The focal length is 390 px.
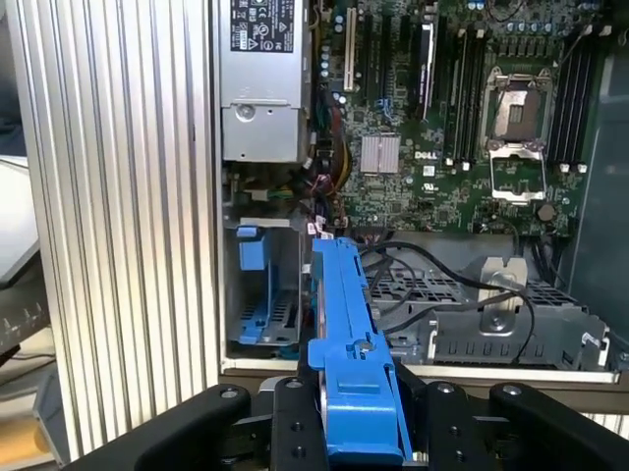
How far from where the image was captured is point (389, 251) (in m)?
0.513

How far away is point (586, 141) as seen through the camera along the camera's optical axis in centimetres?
45.8

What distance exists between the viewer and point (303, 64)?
0.330 m

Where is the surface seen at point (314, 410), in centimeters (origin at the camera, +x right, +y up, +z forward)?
(0.0, -4.4, 10.0)

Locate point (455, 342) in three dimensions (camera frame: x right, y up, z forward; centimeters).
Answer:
(15.6, -11.3, 42.8)

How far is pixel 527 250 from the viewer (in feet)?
1.675

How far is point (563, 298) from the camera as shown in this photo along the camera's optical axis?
0.448 metres

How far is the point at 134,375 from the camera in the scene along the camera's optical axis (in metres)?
0.585

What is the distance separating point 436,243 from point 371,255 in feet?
0.282

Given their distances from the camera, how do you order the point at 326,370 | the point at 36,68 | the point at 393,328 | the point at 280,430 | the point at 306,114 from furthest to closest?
the point at 36,68 > the point at 393,328 > the point at 306,114 > the point at 326,370 > the point at 280,430

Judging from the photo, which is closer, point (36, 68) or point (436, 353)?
point (436, 353)

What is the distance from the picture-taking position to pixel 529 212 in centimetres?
48.2

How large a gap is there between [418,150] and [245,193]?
0.223m

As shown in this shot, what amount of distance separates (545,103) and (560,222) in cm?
14.7

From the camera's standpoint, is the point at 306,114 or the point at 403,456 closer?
the point at 403,456

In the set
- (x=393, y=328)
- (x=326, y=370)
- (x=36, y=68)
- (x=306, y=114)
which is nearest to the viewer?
(x=326, y=370)

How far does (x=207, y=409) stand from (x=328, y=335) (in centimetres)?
5.0

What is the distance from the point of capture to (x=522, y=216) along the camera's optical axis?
48.4 cm

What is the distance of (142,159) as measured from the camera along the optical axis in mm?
514

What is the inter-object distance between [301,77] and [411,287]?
0.280 metres

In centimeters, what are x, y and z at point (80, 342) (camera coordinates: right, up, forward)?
(-35.1, -15.3, 57.8)

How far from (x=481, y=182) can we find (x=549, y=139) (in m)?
0.093
